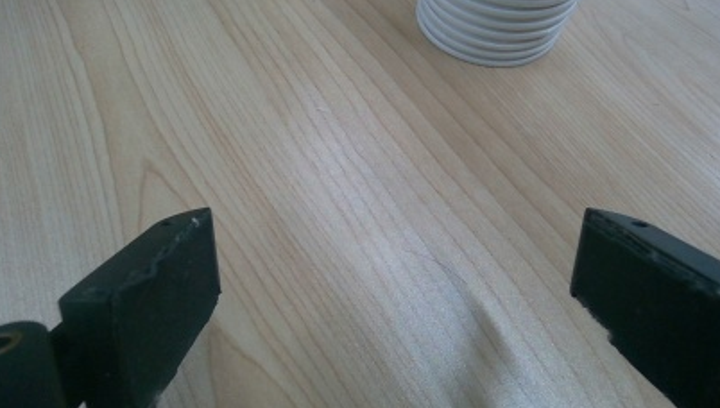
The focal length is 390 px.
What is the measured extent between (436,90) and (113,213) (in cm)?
14.0

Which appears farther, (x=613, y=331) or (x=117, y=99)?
(x=117, y=99)

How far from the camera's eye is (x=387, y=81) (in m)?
0.18

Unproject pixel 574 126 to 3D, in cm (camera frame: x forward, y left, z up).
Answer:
(16.8, -9.3, 3.4)

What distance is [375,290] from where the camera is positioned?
0.429ft

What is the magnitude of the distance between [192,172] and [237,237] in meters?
0.03

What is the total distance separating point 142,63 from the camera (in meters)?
0.18

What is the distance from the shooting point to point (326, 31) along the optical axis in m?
0.19

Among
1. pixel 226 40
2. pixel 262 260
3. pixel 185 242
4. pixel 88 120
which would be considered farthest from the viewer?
pixel 226 40

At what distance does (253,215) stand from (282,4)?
124 mm

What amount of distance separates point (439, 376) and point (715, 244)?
0.382ft

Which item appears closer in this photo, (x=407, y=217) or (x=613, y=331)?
(x=613, y=331)

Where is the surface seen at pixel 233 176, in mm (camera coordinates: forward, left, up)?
(150, 49, 11)

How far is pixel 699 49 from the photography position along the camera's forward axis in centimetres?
19.6

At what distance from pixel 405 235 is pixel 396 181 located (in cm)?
2.3

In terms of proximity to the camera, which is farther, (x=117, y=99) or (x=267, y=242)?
(x=117, y=99)

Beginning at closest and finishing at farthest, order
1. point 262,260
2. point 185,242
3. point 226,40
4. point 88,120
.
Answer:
point 185,242
point 262,260
point 88,120
point 226,40

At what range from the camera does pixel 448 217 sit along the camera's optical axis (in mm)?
145

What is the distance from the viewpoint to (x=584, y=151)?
16.2 centimetres

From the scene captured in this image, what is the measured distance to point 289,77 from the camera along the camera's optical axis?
17.6 cm

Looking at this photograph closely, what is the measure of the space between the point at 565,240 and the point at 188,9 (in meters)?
0.21

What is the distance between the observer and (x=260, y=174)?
15.1 cm

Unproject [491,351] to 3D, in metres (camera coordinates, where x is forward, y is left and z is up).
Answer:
(0.123, -0.041, -0.047)
